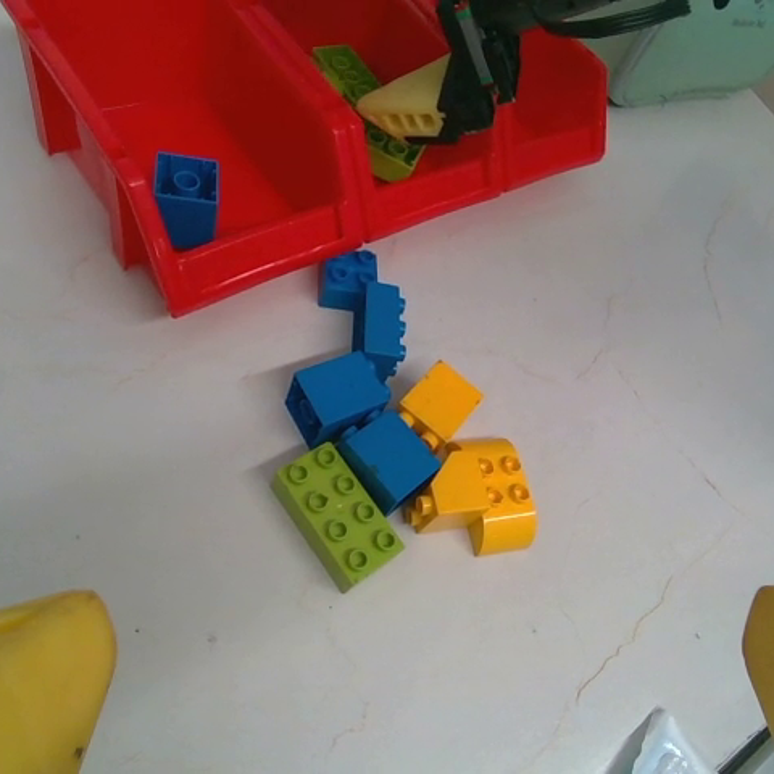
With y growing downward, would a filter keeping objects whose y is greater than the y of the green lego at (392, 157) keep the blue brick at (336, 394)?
yes
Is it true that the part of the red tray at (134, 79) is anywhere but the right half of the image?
yes
